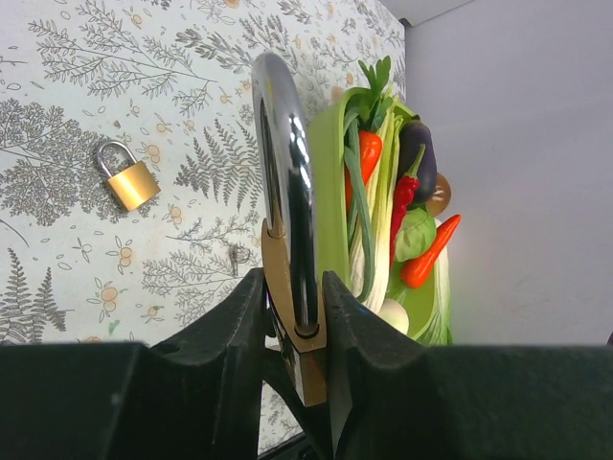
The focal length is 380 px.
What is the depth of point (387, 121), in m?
0.51
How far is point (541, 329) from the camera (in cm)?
63.4
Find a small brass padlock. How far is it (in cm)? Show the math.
Location: (132, 186)
Edges: (105, 142), (144, 202)
Apparent span = sqrt((144 - 105)^2 + (202 - 142)^2) = 72 px
Actual span: about 5.7 cm
Distance = focal length * actual span / apparent span = 380 * 5.7 / 72 = 30.1 cm
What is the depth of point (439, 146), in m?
0.76
